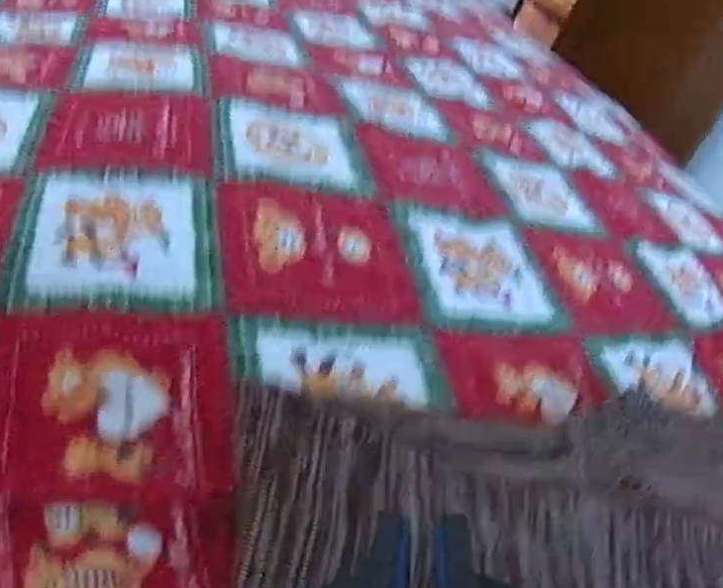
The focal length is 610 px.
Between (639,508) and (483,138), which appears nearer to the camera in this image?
(639,508)

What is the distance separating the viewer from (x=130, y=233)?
10.30 inches

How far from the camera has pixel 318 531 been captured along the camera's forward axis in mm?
177

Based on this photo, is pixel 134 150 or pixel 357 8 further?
pixel 357 8

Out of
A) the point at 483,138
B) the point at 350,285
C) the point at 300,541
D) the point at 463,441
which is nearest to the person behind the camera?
the point at 300,541

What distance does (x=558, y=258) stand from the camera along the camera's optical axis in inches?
14.88

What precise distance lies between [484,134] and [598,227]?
0.127 metres

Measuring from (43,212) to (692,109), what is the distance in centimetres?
240.3

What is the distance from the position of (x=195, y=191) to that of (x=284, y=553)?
7.60 inches

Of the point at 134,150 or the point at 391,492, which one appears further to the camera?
the point at 134,150

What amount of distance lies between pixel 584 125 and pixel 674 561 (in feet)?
1.692

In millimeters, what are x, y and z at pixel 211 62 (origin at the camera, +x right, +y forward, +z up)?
(-115, 430, 177)

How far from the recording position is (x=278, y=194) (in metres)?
0.320

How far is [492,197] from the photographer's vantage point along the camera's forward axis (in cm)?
40.6

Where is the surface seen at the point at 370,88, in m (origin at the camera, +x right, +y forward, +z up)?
(0.005, 0.485, 0.171)

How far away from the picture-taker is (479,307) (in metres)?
0.308

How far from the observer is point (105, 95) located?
34.8 cm

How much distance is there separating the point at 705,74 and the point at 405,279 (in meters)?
2.296

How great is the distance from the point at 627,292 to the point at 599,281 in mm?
23

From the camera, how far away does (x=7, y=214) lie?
0.245 meters

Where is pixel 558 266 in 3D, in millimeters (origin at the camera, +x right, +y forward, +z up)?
(123, 369, 19)

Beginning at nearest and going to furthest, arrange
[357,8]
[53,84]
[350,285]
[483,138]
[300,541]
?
[300,541]
[350,285]
[53,84]
[483,138]
[357,8]

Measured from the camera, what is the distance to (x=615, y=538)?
214 millimetres
